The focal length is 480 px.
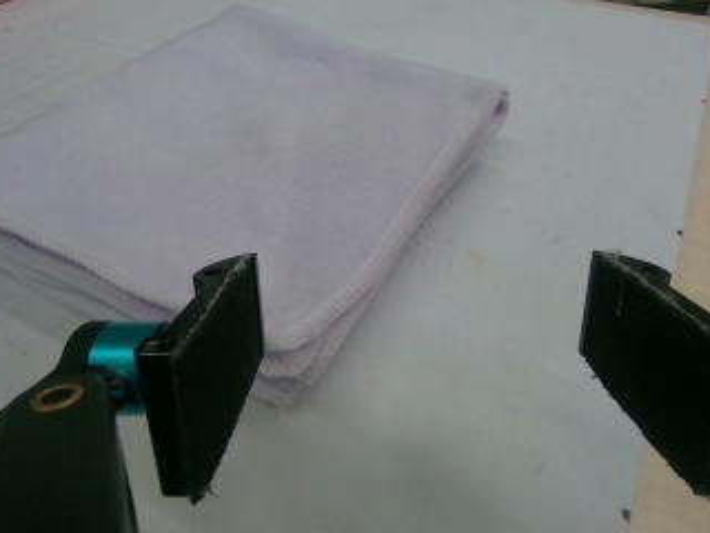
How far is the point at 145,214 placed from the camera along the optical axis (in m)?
0.171

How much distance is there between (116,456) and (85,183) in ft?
0.498

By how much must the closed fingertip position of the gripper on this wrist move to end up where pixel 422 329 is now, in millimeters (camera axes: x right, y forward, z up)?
(12, 61, -16)

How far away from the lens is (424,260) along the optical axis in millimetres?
196

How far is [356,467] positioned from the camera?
142 mm

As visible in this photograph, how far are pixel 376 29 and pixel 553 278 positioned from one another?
0.258m

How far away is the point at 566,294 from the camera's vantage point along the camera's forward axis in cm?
18.1

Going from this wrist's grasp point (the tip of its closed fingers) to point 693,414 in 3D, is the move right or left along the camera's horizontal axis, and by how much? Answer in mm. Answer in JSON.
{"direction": "right", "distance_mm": 38}

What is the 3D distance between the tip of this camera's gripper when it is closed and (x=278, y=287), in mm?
55

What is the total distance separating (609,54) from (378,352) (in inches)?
11.07

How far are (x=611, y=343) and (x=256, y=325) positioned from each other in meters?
0.072

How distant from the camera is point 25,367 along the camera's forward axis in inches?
6.74

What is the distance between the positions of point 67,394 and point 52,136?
0.167 m

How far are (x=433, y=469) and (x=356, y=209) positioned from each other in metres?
0.091

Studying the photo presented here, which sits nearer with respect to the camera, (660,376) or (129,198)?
(660,376)

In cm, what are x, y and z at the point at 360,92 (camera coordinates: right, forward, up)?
(0.3, 22.7, 8.2)

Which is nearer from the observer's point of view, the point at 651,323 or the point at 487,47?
the point at 651,323

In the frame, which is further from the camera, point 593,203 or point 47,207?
point 593,203

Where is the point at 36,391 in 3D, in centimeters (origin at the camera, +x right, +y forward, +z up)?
(-4.3, 6.6, -1.7)

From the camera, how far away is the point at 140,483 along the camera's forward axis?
5.57 inches

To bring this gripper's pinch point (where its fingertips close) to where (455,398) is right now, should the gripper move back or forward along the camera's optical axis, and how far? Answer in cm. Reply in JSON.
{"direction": "forward", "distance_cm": 4.3}

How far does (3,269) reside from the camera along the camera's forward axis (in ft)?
0.662

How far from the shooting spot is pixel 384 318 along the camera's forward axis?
177 millimetres

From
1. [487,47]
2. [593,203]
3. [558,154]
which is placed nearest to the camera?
[593,203]

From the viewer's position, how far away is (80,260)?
154 mm

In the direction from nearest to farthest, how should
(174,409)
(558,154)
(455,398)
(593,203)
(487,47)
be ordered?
1. (174,409)
2. (455,398)
3. (593,203)
4. (558,154)
5. (487,47)

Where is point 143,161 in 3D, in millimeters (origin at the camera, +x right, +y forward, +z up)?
(-82, 190, 41)
